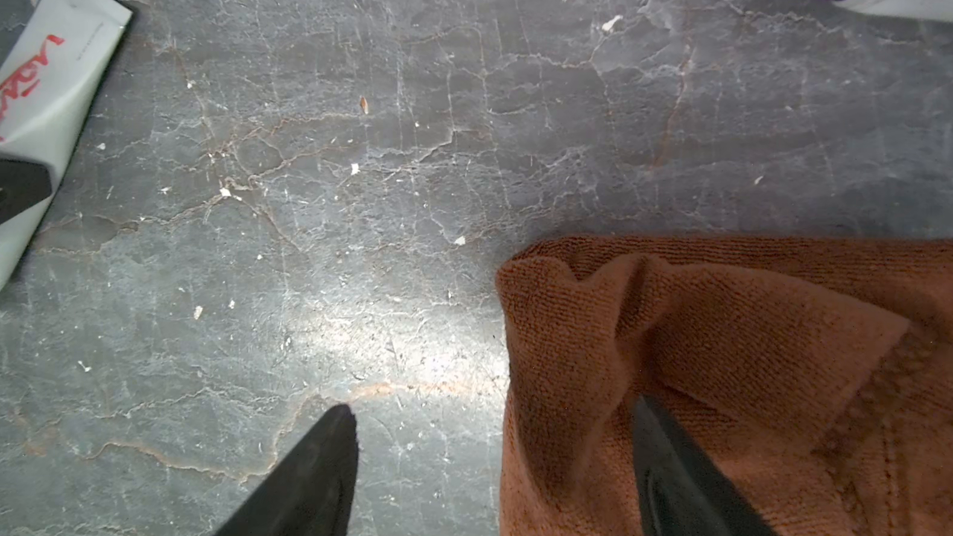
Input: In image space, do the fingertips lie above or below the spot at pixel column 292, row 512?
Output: above
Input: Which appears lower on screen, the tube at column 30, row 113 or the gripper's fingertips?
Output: the gripper's fingertips
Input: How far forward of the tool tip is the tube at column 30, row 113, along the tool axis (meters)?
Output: roughly 0.12 m
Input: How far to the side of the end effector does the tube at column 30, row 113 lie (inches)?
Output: left by 9 in
